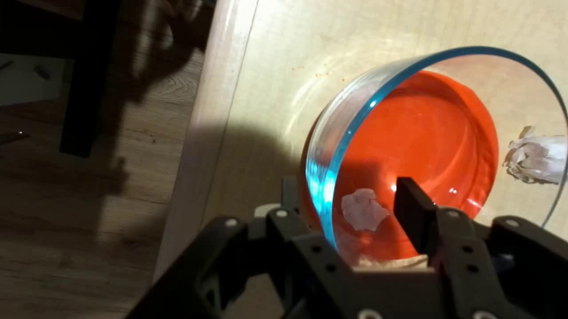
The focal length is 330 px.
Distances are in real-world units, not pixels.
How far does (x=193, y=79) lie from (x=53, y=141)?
463mm

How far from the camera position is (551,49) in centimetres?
25.4

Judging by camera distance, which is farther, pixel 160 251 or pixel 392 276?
pixel 160 251

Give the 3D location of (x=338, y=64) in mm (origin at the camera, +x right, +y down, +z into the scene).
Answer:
(37, -69, 232)

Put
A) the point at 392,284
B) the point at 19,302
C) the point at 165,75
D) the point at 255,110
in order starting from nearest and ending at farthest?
the point at 392,284
the point at 255,110
the point at 165,75
the point at 19,302

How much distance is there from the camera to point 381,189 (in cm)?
25.1

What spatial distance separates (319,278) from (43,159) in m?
1.19

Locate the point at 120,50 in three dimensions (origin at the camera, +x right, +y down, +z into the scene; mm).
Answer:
(-484, -324, 953)

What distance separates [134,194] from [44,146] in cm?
29.3

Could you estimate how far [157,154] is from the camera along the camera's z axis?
1052mm

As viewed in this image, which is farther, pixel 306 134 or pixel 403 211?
pixel 306 134

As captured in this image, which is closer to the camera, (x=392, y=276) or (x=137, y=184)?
(x=392, y=276)

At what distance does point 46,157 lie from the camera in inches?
39.37

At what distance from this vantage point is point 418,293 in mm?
87

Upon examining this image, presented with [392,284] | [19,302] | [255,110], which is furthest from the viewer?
[19,302]

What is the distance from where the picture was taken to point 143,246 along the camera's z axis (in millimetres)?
1134

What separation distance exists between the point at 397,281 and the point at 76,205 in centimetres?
120.7

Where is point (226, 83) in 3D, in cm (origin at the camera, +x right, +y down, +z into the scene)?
(-4.2, -5.4, 22.6)

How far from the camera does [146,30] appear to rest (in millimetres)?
950

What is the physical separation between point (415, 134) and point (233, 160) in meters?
0.14

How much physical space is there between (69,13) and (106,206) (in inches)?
22.93

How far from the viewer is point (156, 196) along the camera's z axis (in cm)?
109.2

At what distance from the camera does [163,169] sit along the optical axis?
1068 mm
